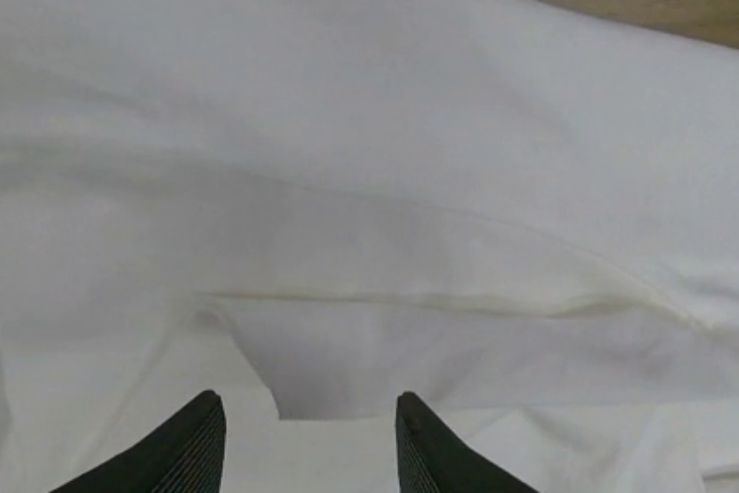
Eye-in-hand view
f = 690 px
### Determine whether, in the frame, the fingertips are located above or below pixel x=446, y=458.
Above.

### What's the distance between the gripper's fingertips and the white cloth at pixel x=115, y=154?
Roughly 8.8cm.

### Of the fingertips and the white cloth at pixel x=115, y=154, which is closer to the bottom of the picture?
The fingertips.

